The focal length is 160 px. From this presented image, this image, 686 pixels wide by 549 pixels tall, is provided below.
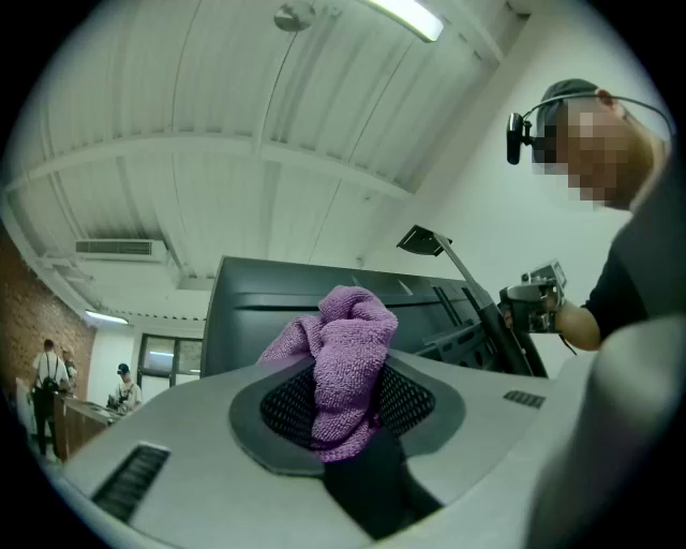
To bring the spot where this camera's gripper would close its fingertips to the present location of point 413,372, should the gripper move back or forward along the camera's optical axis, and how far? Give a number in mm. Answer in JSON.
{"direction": "back", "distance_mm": 37}

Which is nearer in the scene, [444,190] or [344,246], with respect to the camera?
[444,190]

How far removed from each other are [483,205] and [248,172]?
1.842 meters

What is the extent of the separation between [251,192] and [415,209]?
154.7cm

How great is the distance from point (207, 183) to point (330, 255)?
159.4 cm

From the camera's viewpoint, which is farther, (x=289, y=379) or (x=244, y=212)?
(x=244, y=212)

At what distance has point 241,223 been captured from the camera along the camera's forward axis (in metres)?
1.424

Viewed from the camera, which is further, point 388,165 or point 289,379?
point 388,165

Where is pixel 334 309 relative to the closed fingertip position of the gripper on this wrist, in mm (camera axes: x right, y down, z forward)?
(-14, -29, -2)

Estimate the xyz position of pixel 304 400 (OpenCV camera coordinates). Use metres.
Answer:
(-0.024, 0.079, 0.084)

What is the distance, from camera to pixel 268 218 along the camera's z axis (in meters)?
1.478

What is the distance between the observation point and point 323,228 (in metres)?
1.778

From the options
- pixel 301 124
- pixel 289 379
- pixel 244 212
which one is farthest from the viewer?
pixel 244 212

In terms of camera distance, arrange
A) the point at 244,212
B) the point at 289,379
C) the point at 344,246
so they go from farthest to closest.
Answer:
the point at 344,246, the point at 244,212, the point at 289,379

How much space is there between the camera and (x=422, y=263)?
1.389 meters

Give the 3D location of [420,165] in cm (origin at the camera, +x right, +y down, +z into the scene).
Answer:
(79.5, -110.9, 139.0)

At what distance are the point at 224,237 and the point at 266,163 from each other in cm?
91.0

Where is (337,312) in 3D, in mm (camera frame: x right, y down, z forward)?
(-4, 27, 107)

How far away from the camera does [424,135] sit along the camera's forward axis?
1.142m

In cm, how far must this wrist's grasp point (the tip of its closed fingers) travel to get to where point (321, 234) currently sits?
181.2

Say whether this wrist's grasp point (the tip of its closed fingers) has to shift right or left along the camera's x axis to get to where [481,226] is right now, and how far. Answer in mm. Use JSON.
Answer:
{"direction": "right", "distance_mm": 992}

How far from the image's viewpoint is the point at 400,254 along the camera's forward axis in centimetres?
164.0

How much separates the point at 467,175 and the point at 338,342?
1.576 metres

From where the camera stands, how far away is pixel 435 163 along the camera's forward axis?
1.236 meters

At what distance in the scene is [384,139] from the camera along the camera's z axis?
1.145m

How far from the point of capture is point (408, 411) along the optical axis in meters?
0.067

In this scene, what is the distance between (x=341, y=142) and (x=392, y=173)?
61.0cm
